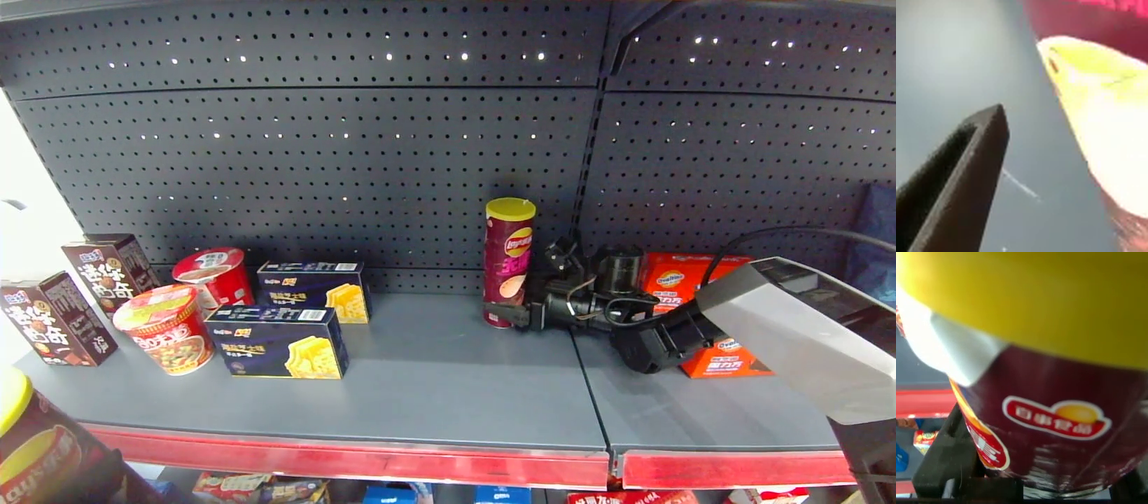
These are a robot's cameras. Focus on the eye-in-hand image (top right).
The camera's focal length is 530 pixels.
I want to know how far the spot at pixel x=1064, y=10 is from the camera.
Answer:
6.4cm
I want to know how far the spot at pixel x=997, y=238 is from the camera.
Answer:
20.7cm
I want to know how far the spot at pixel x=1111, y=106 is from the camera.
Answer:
7.1cm
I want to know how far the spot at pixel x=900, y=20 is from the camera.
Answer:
32.4cm
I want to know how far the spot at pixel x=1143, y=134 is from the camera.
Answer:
7.1cm
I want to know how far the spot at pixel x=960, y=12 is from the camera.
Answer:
31.1cm
